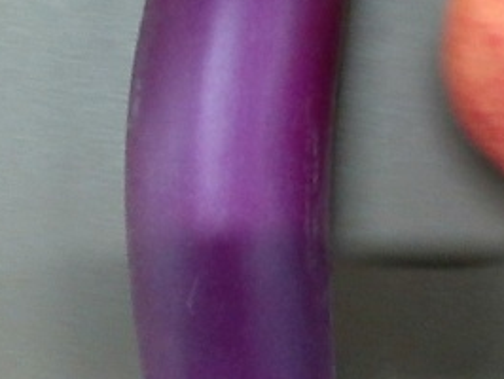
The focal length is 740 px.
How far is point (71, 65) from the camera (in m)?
0.166
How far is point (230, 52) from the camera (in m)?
0.116
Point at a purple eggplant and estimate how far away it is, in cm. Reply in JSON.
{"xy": [234, 90], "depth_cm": 11.6}
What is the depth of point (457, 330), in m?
0.166
